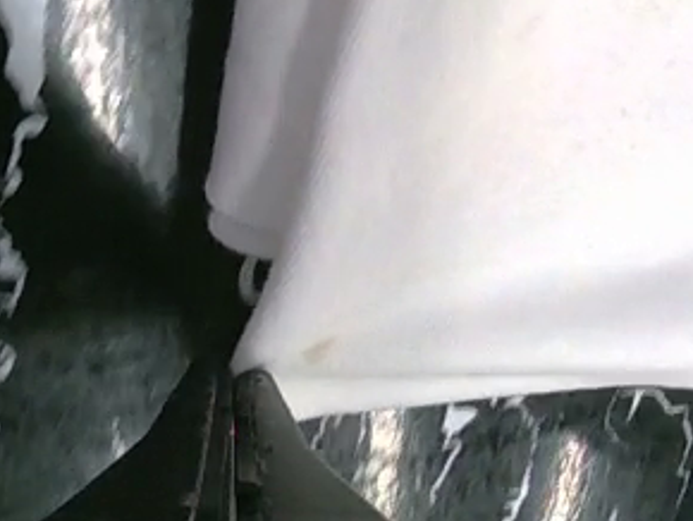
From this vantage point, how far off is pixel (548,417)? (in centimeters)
I'd say 21.8 cm.
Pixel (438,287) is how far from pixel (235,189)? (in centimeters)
I get 4.2 cm.
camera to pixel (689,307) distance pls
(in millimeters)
Depth: 197 mm.
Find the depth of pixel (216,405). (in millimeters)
Approximately 121 mm.
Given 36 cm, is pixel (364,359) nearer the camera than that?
Yep.
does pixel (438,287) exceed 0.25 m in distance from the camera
Nope.
